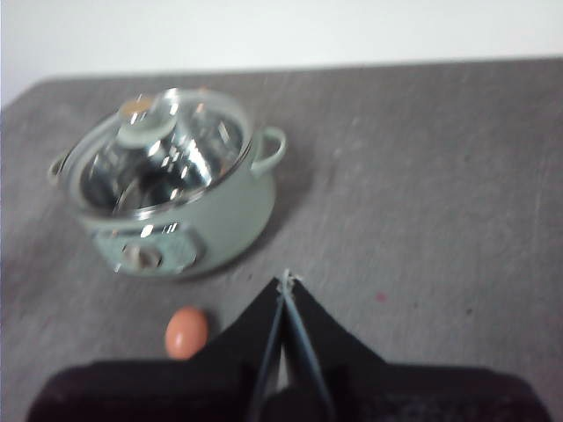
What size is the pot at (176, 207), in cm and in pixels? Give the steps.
Real size: about 22.8 cm
Edges: (97, 248), (250, 121)
Size in pixels = sqrt((250 - 97)^2 + (248 - 121)^2) = 199 px
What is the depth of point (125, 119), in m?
0.44
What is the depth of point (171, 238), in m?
0.42
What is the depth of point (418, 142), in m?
0.60
